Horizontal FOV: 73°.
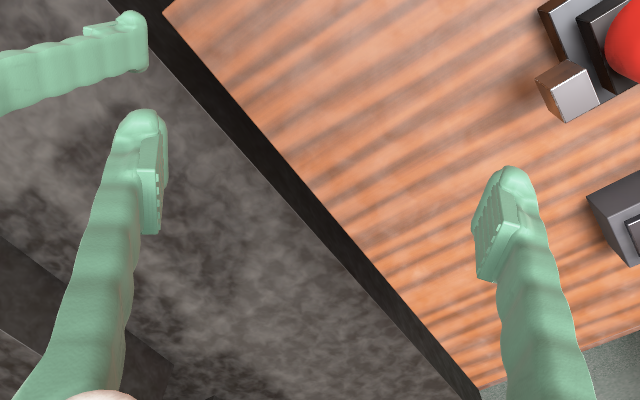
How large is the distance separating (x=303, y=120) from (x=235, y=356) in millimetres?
996

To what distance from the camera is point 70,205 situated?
104.6 cm

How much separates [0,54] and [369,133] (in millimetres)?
421

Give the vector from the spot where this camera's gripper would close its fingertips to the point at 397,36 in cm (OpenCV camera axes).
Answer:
(8.4, -17.3, 31.2)

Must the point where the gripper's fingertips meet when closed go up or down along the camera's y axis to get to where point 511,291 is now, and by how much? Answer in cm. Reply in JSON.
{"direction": "down", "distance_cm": 3.8}

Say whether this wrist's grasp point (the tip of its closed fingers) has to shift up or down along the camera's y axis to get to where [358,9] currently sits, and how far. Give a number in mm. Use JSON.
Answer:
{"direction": "up", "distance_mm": 197}

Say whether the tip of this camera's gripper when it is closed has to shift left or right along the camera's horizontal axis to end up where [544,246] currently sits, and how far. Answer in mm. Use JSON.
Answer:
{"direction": "right", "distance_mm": 67}

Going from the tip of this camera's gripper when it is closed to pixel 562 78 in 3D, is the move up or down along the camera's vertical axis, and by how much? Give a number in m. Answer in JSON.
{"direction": "up", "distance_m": 0.107}

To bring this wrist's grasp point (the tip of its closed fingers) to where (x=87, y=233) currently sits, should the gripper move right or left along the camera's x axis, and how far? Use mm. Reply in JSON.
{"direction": "left", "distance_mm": 60}

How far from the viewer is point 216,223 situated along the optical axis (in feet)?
3.50

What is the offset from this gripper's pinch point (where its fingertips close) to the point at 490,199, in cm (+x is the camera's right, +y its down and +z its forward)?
(6.2, 1.1, -1.0)

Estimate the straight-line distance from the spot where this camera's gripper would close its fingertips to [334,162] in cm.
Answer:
39.8

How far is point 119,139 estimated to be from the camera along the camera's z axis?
0.15 metres

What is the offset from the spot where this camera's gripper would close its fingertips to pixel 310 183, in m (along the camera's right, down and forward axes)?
(-0.016, -0.011, 0.413)

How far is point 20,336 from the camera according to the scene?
1014 millimetres

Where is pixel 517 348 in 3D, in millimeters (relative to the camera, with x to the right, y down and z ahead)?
(51, 38, 112)

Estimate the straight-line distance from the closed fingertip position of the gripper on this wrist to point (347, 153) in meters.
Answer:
0.39

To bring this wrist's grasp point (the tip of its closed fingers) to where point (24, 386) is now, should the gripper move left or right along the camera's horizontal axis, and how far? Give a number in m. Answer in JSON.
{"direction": "left", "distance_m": 0.052}

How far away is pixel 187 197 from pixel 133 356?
0.54 meters

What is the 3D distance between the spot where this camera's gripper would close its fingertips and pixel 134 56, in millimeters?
150
